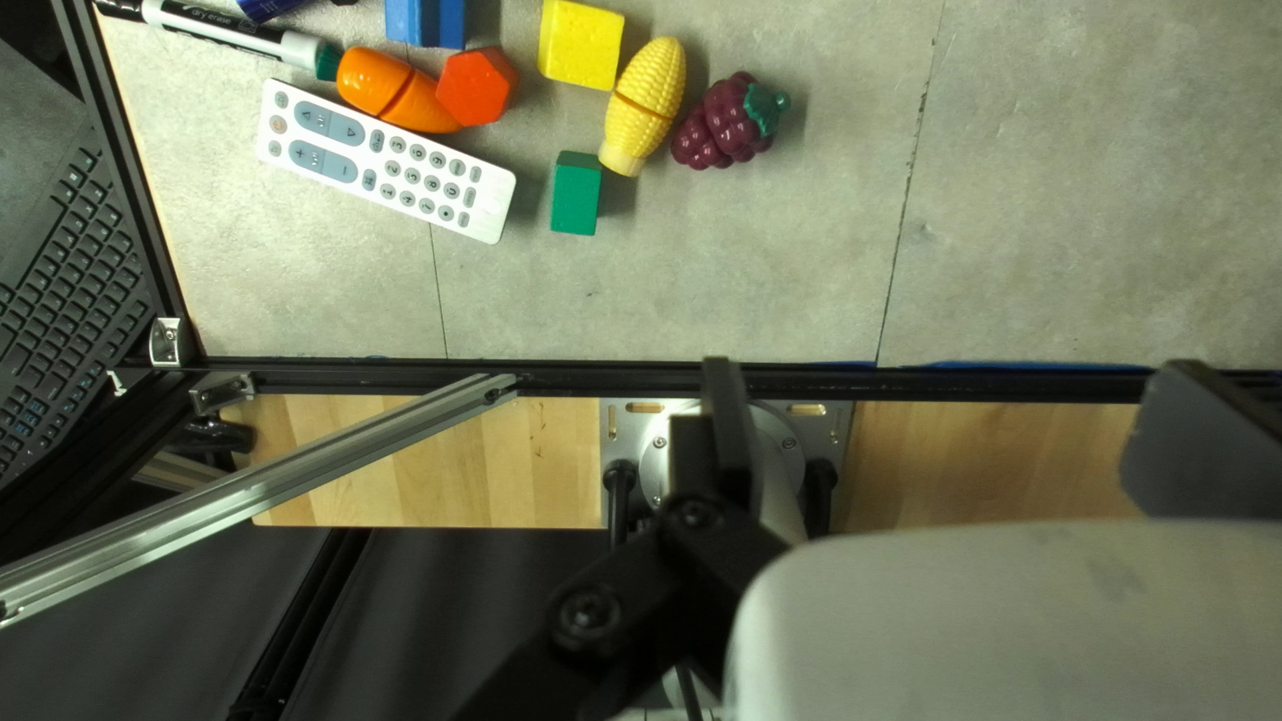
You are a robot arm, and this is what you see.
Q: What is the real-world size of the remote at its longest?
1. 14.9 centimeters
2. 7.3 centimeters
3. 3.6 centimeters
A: 1
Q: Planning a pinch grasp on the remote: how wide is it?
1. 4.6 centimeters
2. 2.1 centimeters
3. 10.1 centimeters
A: 1
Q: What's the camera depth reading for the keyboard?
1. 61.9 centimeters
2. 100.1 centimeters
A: 1
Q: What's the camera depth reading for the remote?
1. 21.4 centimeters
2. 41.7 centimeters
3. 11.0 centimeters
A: 2
